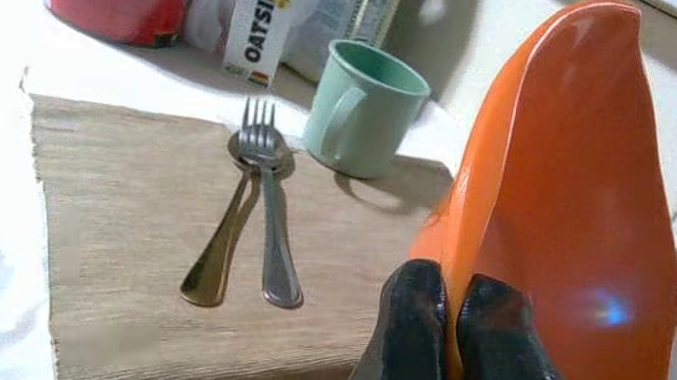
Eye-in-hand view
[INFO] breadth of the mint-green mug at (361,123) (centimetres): 7
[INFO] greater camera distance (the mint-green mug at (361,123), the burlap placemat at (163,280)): mint-green mug
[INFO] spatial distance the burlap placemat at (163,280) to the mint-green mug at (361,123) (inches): 8
